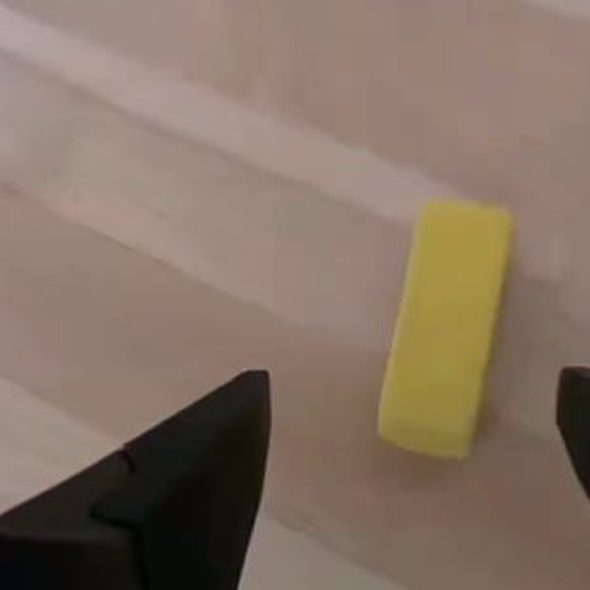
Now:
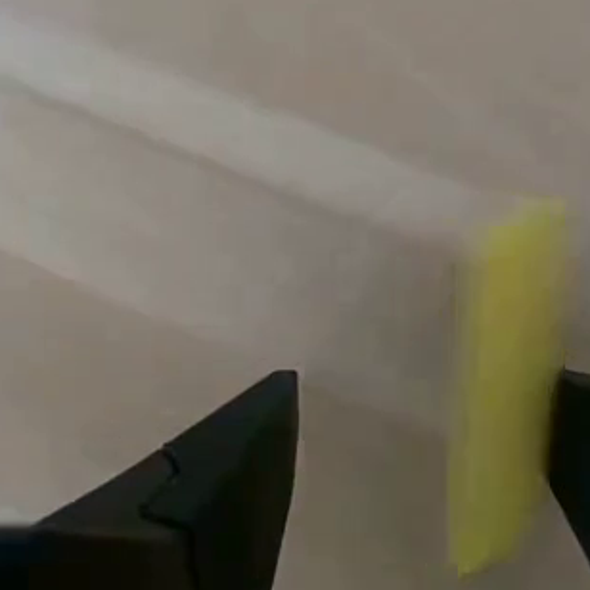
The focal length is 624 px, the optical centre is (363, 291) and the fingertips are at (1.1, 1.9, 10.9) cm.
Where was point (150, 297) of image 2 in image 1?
[218, 273]
